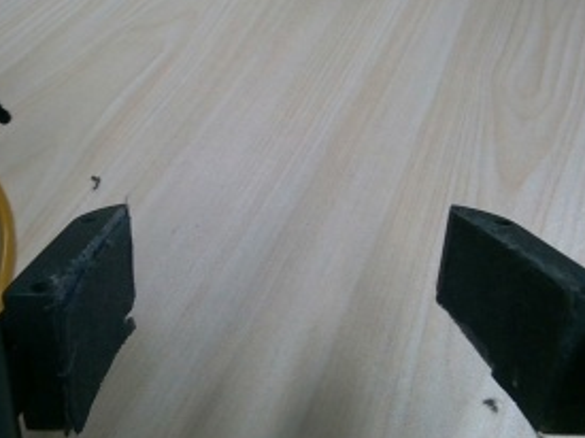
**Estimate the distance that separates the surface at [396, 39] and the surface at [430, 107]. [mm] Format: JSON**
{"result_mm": 46}

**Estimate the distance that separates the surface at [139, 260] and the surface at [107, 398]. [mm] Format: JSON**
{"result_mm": 45}

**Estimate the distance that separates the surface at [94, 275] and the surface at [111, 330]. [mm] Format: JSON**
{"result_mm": 15}

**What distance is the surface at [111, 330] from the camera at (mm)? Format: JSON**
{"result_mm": 84}

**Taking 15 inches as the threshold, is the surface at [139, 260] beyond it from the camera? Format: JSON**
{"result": false}

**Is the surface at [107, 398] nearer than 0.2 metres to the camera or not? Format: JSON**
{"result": true}

